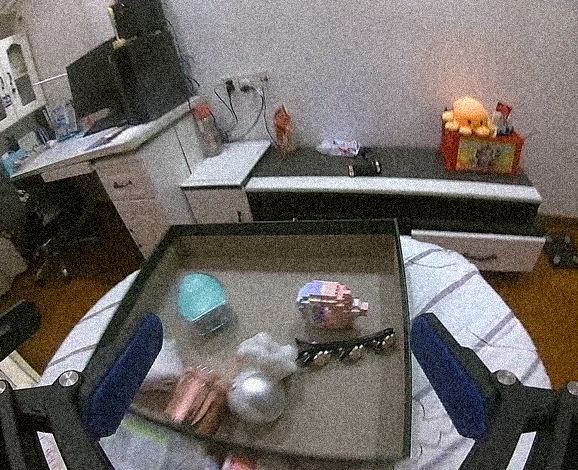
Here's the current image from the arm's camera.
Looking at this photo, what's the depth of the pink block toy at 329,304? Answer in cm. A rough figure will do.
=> That's 25 cm.
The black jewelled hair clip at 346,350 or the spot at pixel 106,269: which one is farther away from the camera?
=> the spot at pixel 106,269
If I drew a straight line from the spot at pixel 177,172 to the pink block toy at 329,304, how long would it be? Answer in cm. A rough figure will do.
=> About 112 cm, straight-line.
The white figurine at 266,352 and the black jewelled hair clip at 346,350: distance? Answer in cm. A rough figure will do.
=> The distance is about 7 cm.
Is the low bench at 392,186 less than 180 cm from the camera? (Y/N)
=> Y.
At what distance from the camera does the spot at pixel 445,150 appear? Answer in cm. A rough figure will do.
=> It's roughly 107 cm from the lens.
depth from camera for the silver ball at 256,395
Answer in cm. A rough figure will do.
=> 20 cm, roughly.
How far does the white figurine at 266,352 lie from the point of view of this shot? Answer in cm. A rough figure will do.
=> I'd say 21 cm.
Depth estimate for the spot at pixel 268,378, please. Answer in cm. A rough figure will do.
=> It's 21 cm away.
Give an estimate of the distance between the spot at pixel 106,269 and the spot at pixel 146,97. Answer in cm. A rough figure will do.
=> approx 105 cm
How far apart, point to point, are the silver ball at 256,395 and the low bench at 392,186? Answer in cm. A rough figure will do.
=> It's about 93 cm.
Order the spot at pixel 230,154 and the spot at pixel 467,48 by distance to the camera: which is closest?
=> The spot at pixel 467,48 is nearer the lens.
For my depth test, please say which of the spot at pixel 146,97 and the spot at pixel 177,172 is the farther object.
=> The spot at pixel 177,172 is further away.
